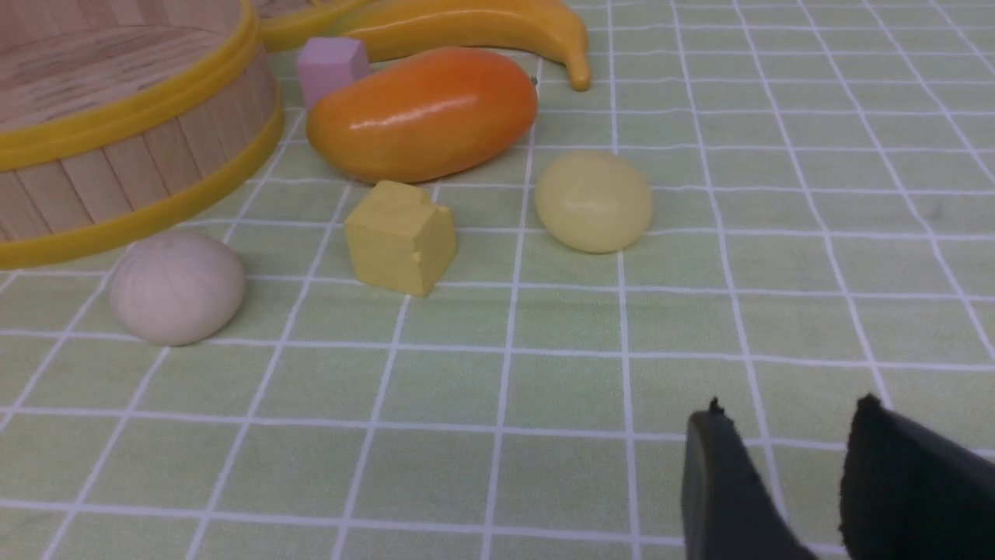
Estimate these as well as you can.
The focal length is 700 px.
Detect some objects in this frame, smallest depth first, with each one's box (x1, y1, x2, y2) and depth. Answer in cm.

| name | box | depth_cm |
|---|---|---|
| beige toy potato | [109, 230, 246, 346] | 28.1 |
| yellow wooden block | [344, 180, 456, 297] | 29.6 |
| beige toy potato | [535, 150, 654, 254] | 31.6 |
| round wooden container | [0, 0, 284, 268] | 32.1 |
| orange toy mango | [306, 47, 538, 184] | 35.1 |
| purple block | [297, 37, 371, 110] | 41.1 |

